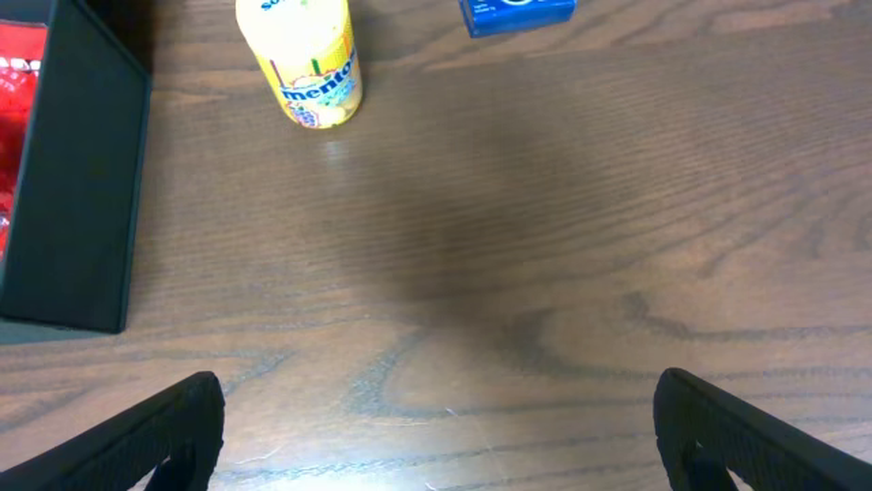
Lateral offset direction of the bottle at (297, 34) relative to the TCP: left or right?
Left.

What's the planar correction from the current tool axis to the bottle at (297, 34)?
Left 6.8 cm; up 7.5 cm.

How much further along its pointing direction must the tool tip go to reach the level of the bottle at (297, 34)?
16.9 cm.

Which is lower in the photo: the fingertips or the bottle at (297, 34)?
The fingertips.

